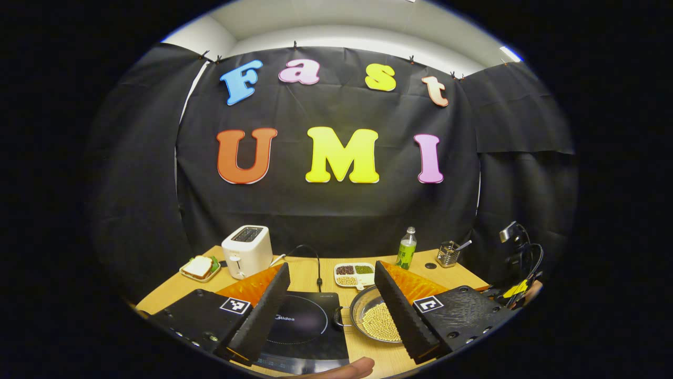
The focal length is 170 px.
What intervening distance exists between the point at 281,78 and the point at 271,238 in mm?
918

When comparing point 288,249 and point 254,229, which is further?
point 288,249

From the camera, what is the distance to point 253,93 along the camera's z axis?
0.649 metres

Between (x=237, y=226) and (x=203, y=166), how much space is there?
38.3cm

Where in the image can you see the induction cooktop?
(307,329)

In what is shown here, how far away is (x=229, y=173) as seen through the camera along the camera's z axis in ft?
2.175

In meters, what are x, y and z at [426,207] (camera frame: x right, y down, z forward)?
(0.457, 0.084, 0.743)

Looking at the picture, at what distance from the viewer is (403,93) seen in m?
0.724

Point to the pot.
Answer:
[368, 316]

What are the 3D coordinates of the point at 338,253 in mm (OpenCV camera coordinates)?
(24, 334, 759)

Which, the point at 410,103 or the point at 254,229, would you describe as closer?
the point at 254,229

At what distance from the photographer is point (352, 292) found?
0.423m

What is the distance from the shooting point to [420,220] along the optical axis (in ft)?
2.443

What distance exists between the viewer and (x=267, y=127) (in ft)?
2.228

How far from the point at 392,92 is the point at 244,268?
110.5cm

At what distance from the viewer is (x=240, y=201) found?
2.230 feet

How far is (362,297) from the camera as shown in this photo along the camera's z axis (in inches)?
12.02

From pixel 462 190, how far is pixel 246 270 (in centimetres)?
106.3
